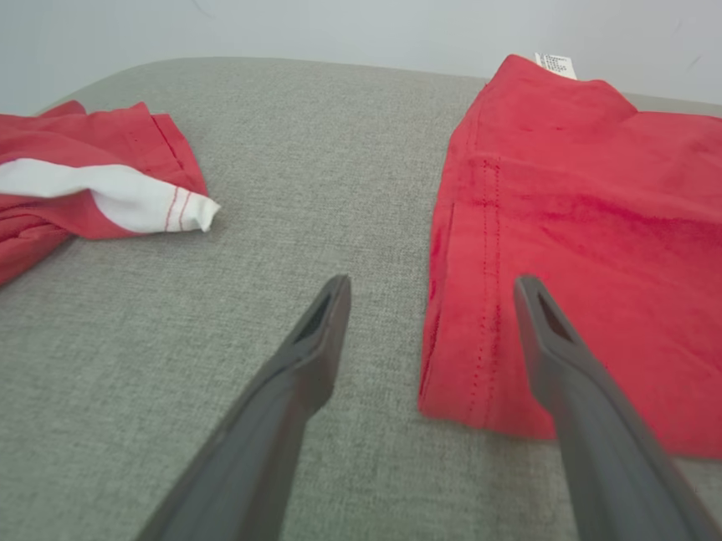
depth from camera for the spot at (546, 312)
[A] 5.0 cm [B] 27.6 cm [C] 15.6 cm [D] 8.9 cm
[D] 8.9 cm
I wonder if the spot at (716, 22) is further away from the camera than the spot at (8, 403).
[A] No [B] Yes
[B] Yes
Give me the range from the camera to the spot at (25, 344).
[A] 32.6 cm [B] 22.2 cm [C] 15.2 cm [D] 47.7 cm
[C] 15.2 cm
Is the spot at (498, 316) out past 7.5 cm from the camera?
[A] Yes [B] No
[A] Yes
